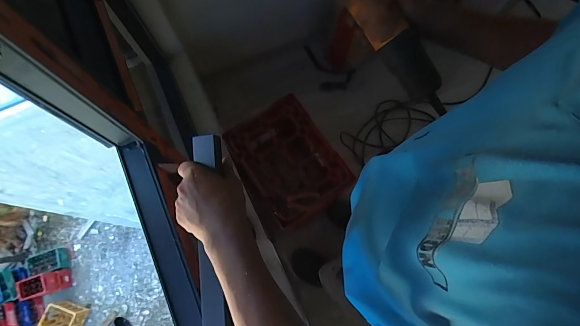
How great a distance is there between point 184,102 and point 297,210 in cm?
68.9

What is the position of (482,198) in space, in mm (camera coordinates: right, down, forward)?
(130, 24, 219)

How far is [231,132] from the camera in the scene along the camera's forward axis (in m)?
1.130

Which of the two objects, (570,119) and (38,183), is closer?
(570,119)

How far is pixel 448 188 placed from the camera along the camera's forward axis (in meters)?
0.271

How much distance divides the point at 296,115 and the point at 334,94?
533 mm

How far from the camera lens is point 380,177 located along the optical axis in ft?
1.342

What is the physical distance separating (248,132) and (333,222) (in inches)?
22.58

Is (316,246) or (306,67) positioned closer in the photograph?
(316,246)

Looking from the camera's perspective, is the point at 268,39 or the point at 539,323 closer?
the point at 539,323

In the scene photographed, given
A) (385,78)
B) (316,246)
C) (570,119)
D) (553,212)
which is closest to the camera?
(553,212)

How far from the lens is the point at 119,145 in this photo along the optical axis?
20.55 inches

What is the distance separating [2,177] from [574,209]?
2.132 metres

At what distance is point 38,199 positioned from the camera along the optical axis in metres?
1.938

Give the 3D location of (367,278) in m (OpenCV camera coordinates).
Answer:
(0.103, 0.156, 0.435)

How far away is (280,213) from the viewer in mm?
1070

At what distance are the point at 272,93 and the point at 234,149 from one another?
0.596m

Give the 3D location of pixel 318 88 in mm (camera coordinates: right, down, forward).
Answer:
(143, -381, 1654)

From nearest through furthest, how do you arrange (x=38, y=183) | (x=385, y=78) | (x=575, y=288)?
(x=575, y=288)
(x=385, y=78)
(x=38, y=183)

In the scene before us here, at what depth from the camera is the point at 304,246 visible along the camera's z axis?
141.1 centimetres

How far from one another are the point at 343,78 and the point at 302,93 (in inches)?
8.53

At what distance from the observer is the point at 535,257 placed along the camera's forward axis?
0.158 metres

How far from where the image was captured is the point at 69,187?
1.995 metres
